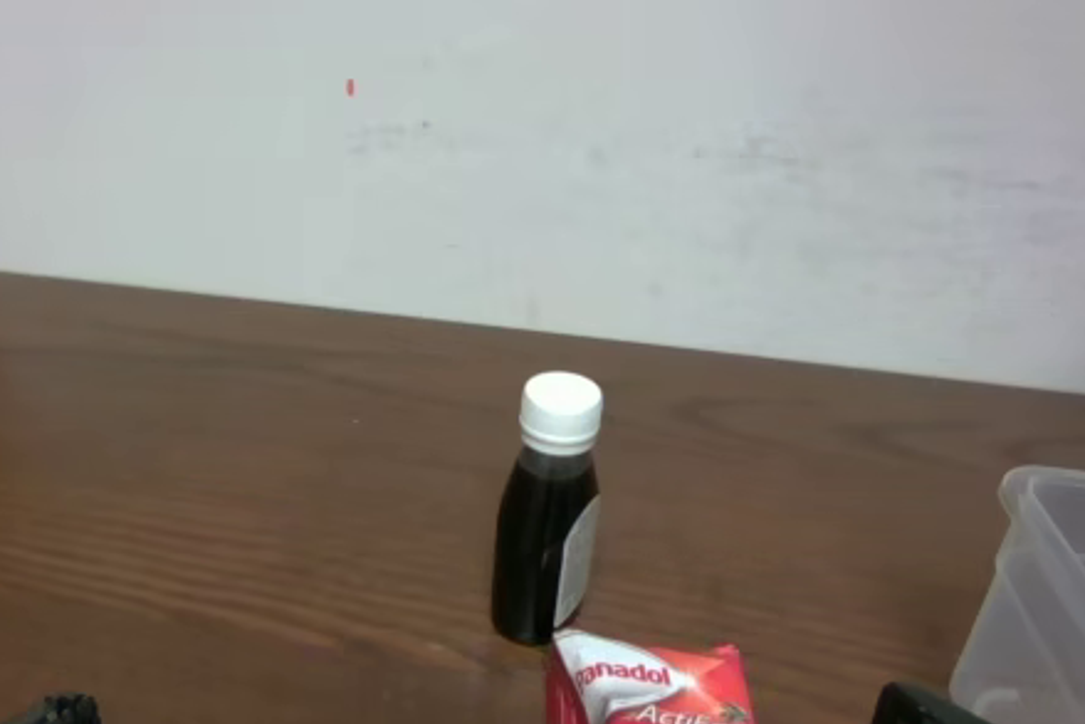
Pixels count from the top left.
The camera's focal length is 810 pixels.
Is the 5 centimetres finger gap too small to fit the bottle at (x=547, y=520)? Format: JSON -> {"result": false}
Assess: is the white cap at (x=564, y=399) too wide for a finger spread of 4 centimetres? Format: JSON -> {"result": false}
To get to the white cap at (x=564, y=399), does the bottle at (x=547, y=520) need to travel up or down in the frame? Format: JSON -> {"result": "up"}
